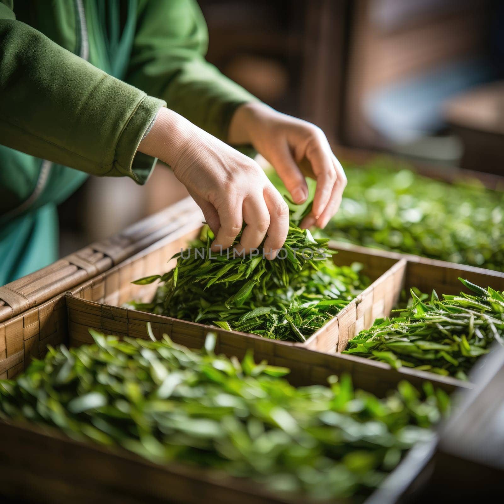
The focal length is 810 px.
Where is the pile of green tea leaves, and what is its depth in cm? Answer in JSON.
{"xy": [258, 287], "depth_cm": 101.8}
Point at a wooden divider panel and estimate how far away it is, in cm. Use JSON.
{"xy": [242, 344], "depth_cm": 90.0}
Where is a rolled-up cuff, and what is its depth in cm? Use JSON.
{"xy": [133, 140], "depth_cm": 90.1}
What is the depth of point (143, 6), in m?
1.221
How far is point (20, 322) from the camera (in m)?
0.930
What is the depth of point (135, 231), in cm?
120.0
